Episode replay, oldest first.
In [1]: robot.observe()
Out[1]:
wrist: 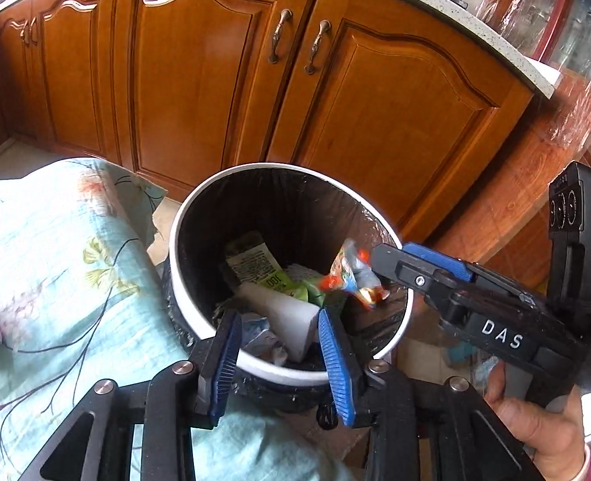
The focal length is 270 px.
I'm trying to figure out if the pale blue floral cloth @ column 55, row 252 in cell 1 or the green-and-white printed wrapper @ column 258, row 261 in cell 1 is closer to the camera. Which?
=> The pale blue floral cloth.
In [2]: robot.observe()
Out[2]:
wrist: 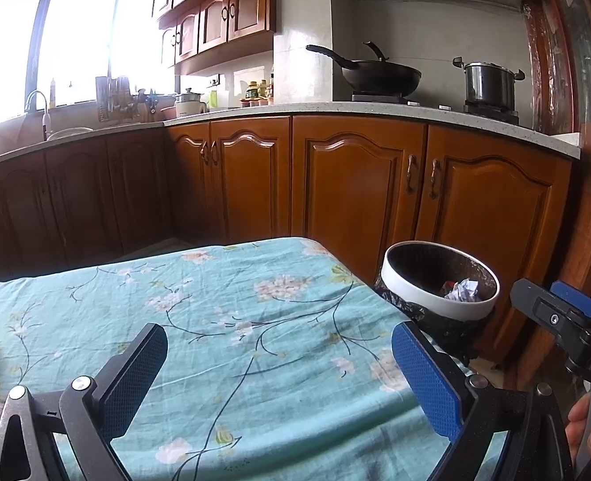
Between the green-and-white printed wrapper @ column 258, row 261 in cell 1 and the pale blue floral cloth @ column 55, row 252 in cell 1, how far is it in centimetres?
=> 19.5 cm.
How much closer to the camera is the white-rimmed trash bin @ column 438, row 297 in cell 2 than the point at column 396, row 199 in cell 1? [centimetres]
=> 27.6 cm.
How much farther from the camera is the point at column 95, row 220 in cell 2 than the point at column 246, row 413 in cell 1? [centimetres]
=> 106.8 cm.
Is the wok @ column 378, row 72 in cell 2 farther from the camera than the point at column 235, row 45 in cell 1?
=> Yes.
